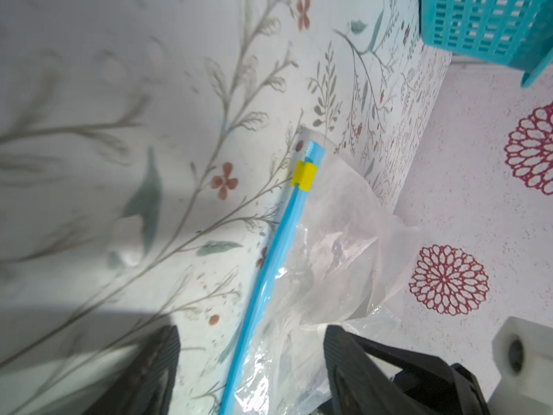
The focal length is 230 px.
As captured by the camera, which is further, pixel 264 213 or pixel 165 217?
pixel 264 213

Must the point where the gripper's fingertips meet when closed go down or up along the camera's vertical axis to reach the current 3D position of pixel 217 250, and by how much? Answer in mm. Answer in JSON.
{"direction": "up", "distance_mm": 32}

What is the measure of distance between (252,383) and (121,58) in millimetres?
217

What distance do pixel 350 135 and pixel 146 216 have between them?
6.87 inches

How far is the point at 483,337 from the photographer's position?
0.636 meters

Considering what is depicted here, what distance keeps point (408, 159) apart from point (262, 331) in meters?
0.556

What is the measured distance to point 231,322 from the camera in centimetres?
13.2

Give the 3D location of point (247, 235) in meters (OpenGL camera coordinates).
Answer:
(-0.016, -0.014, -0.118)

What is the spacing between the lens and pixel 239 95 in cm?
8.5

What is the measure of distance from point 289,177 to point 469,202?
28.27 inches

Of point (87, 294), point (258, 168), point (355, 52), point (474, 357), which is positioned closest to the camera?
point (87, 294)

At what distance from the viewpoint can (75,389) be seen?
6.6 centimetres

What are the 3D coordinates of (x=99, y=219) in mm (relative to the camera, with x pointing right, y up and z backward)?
(-47, -3, -57)

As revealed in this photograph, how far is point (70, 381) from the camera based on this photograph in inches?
2.52

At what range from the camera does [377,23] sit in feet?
0.565

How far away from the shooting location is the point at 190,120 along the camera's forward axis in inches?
2.79

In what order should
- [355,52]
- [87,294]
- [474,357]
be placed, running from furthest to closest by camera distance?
[474,357]
[355,52]
[87,294]

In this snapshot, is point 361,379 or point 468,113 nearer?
point 361,379

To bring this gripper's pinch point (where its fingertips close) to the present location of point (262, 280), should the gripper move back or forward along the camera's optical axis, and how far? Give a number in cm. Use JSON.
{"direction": "forward", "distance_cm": 4.9}

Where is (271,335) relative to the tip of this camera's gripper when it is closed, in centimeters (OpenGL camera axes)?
(0.6, -4.8, -9.7)

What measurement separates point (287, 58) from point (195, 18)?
0.159 feet

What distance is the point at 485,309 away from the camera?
63.6 centimetres

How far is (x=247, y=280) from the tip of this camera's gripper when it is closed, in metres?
0.042

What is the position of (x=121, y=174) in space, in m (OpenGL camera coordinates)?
(-0.042, 0.008, -0.059)

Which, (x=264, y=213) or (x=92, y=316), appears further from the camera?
(x=264, y=213)

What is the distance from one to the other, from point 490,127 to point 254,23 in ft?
2.624

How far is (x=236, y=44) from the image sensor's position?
77 millimetres
